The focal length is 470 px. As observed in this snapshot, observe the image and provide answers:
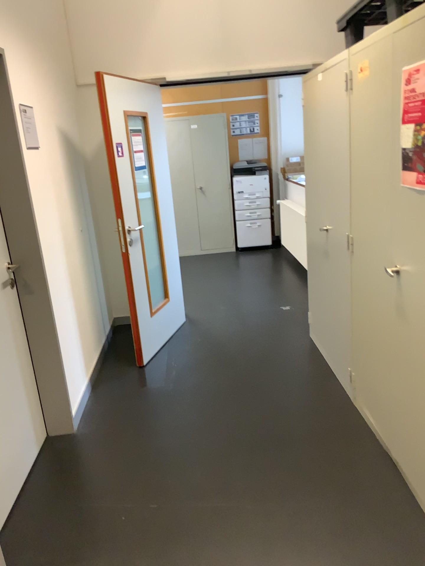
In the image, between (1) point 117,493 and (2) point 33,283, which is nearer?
(1) point 117,493

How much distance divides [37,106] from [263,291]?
9.81 ft

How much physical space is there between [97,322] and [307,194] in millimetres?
1855

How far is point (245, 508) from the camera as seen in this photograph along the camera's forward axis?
2.01m

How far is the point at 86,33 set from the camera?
143 inches

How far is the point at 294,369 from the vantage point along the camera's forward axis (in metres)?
3.18

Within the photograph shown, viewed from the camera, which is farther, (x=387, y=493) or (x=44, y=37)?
(x=44, y=37)

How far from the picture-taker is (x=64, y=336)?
2736 mm

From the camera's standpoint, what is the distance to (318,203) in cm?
301

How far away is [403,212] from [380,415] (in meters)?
1.03

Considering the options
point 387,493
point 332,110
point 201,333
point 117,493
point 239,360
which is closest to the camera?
point 387,493

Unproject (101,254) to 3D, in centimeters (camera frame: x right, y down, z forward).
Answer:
(-91, -19, 388)

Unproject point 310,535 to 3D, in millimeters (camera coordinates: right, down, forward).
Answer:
(387, 1018, 1847)

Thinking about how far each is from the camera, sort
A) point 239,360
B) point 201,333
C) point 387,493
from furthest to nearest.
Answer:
point 201,333 > point 239,360 > point 387,493

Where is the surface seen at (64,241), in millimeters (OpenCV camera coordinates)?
(-936, -228, 2982)

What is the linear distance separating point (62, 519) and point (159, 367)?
1.42 metres

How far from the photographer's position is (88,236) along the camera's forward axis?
3713 millimetres

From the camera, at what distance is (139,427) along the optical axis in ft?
8.75

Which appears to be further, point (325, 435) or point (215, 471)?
point (325, 435)

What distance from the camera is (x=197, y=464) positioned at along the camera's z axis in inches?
90.9

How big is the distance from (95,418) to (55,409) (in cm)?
29

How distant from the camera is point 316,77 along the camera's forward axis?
267 centimetres

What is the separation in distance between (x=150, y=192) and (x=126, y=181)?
0.56m
